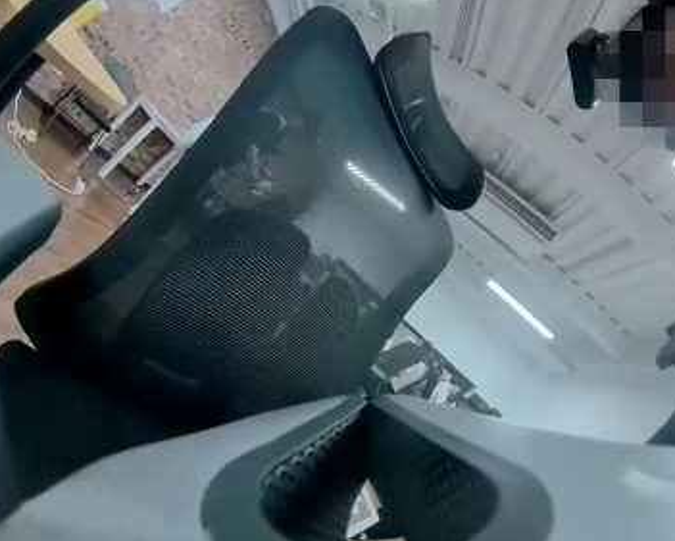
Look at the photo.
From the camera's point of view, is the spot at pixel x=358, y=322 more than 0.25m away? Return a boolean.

true

